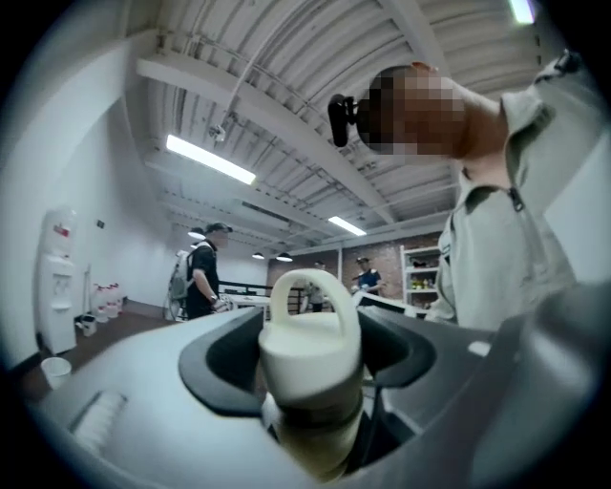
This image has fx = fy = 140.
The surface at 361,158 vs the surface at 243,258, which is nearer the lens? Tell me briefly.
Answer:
The surface at 361,158, it seems.
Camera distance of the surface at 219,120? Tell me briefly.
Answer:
Somewhere near 4.3 feet.
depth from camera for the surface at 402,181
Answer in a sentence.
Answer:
The depth is 7.1 feet.
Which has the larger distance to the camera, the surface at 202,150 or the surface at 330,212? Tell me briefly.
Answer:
Farther: the surface at 330,212
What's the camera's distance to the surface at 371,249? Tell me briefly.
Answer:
Around 12.2 feet.
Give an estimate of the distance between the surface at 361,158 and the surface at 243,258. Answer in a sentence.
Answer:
My estimate is 16.1 feet.
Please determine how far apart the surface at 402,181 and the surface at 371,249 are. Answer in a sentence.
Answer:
They're about 6.6 feet apart.
